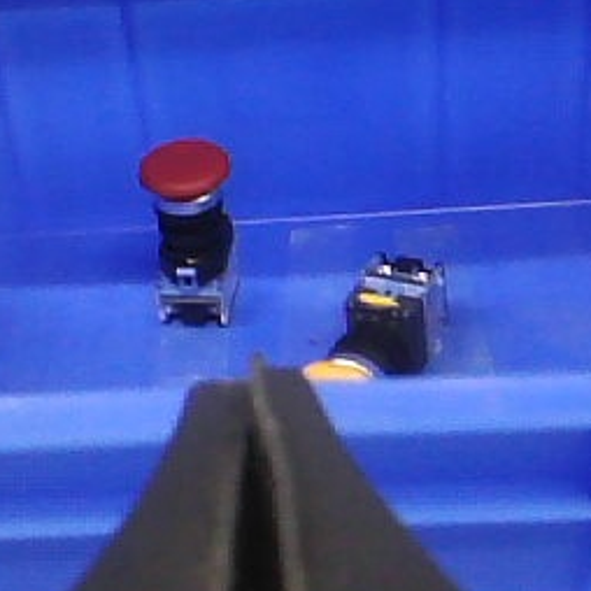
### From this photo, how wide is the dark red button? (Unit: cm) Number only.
3.6

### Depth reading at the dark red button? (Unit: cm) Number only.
46.0

